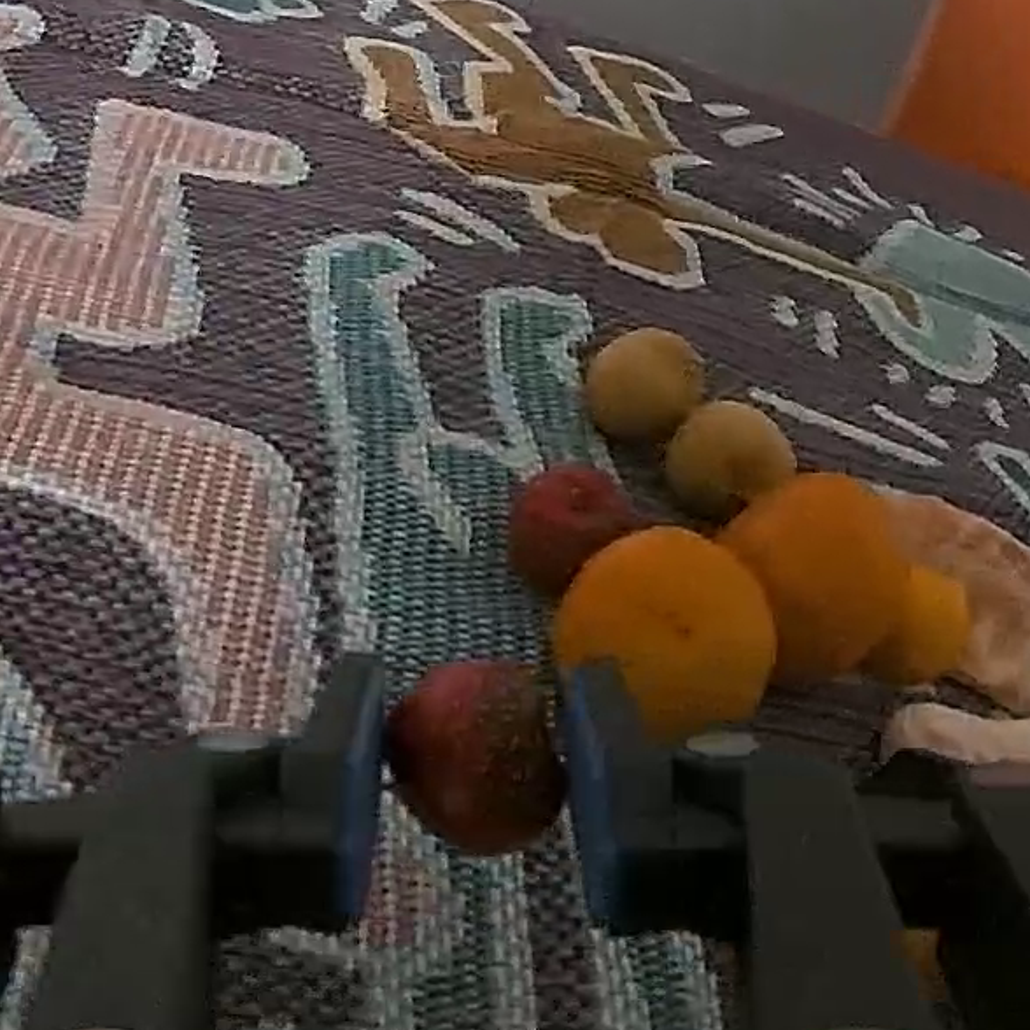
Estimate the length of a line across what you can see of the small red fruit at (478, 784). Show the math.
True span ≈ 2.0 cm
Edge pixels: (465, 663), (487, 856)
Span in pixels = sqrt((487 - 465)^2 + (856 - 663)^2) = 194 px
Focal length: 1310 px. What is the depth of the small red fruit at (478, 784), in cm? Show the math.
Distance from the camera = focal length * true span / span in pixels = 1310 * 2.0 / 194 = 13.5 cm
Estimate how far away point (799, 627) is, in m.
0.233
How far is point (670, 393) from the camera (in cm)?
28.5
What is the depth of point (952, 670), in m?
0.264
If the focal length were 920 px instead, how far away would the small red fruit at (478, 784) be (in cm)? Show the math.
Distance from the camera = focal length * true span / span in pixels = 920 * 2.0 / 194 = 9.5 cm
